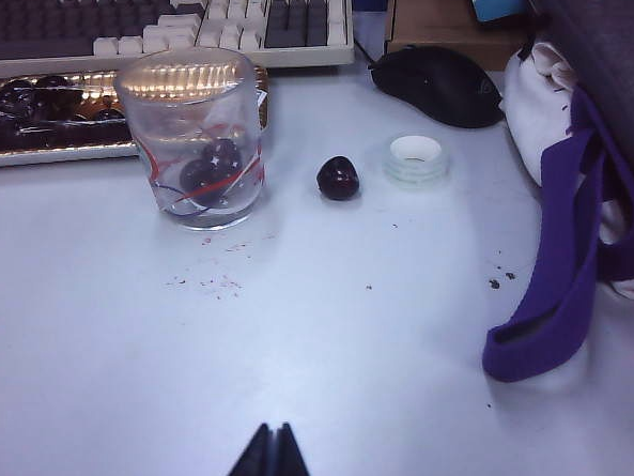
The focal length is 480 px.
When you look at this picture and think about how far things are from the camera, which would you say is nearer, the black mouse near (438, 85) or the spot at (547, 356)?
The spot at (547, 356)
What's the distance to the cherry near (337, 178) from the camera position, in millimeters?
321 millimeters
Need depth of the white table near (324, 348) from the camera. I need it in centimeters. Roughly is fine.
24 centimeters
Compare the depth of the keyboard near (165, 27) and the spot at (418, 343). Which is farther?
The keyboard near (165, 27)
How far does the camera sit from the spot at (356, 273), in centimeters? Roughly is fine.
28 centimeters
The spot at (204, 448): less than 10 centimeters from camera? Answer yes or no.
No
